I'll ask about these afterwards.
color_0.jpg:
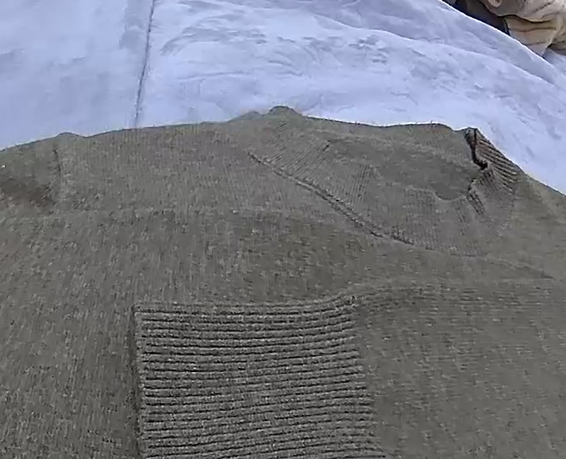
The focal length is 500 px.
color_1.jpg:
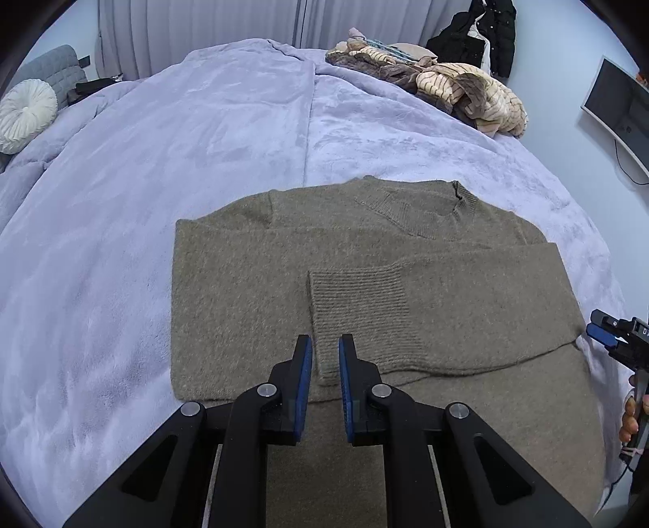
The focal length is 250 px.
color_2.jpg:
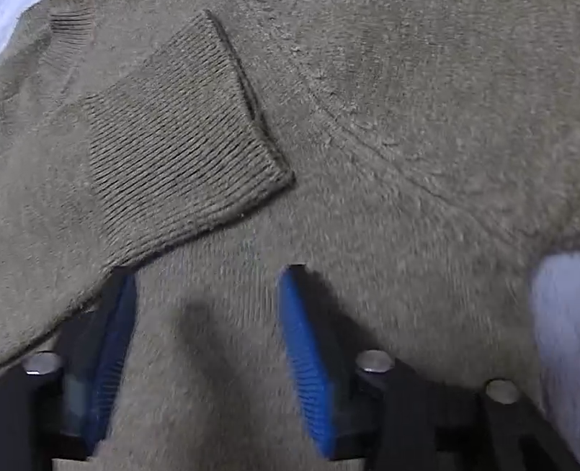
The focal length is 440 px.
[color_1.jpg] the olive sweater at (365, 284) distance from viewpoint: 18.6 cm
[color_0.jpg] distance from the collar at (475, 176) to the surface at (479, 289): 9.4 cm
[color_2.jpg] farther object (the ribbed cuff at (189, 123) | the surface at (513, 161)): the ribbed cuff at (189, 123)
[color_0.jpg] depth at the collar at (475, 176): 27.1 cm
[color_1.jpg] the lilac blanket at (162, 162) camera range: 23.4 cm
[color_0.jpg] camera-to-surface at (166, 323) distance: 14.2 cm
